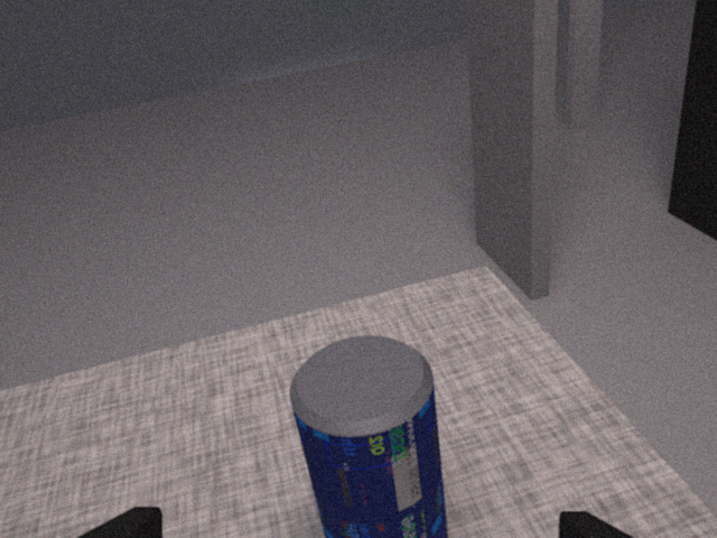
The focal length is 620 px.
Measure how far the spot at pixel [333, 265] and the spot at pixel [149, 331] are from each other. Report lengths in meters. about 0.617 m
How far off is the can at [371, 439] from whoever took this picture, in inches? about 10.1 in
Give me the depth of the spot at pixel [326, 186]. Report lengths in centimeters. about 265.4 cm
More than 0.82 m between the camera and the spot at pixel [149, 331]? yep
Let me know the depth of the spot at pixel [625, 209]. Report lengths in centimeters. about 213.2 cm
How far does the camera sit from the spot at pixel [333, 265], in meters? about 2.071 m
